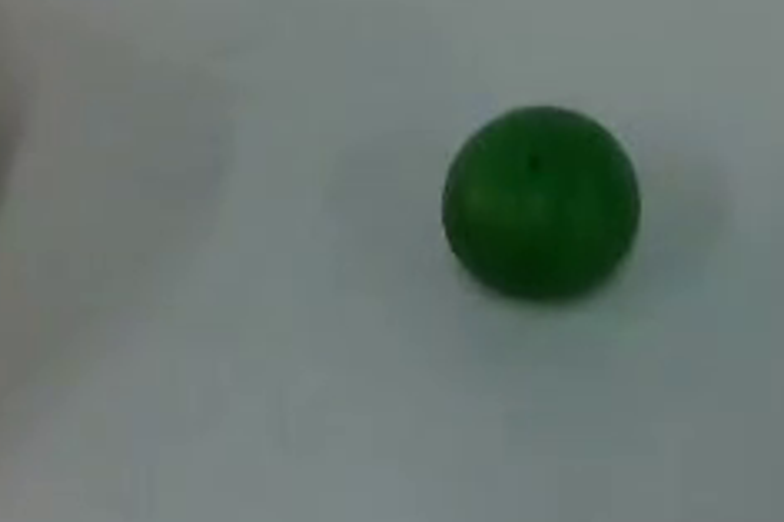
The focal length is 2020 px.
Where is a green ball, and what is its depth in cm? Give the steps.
Position in the image: (539, 201)
Endpoints: (443, 204), (639, 204)
Apparent size = 639 - 443 = 196 px
Physical size: about 4.4 cm
Depth = focal length * physical size / apparent size = 2020 * 4.4 / 196 = 45.3 cm
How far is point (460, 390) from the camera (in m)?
0.457
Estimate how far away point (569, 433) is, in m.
0.451
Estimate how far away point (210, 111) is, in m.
0.496
